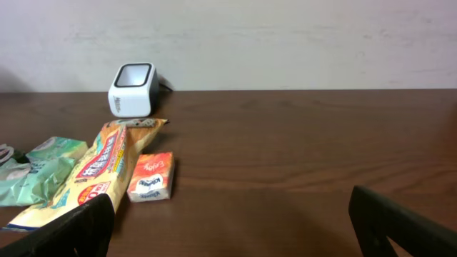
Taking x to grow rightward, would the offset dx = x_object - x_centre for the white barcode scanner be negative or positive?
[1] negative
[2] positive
[1] negative
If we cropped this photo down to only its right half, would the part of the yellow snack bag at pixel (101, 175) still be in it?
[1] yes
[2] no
[2] no
